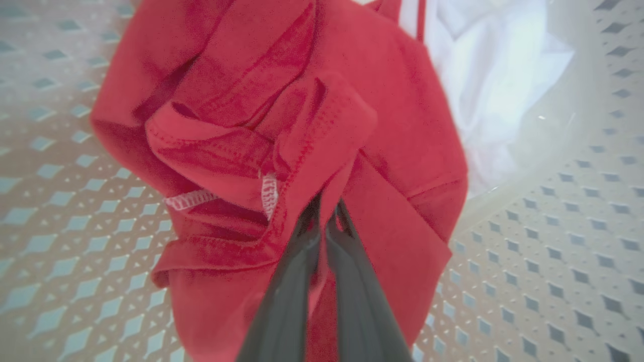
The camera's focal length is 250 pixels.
**I want to know how far the point at (80,168) is from the camera.
[a] 12.2 centimetres
[b] 8.4 centimetres
[c] 17.6 centimetres**
a

**Farther one, the point at (94,342) or the point at (112,192)?
[a] the point at (94,342)
[b] the point at (112,192)**
b

**how far the point at (94,342) from the point at (89,312)**
1.3 centimetres.

**closer one? the point at (135,336) / the point at (140,209)
[a] the point at (140,209)
[b] the point at (135,336)**
b

**Work out how far the point at (162,230) is from the camera's viewpoint.
[a] 15.4 centimetres
[b] 8.5 centimetres**
a

**Distance of the point at (89,312) from the lens?
[a] 22.0 centimetres
[b] 10.4 centimetres
[c] 46.8 centimetres
[d] 99.5 centimetres**
b

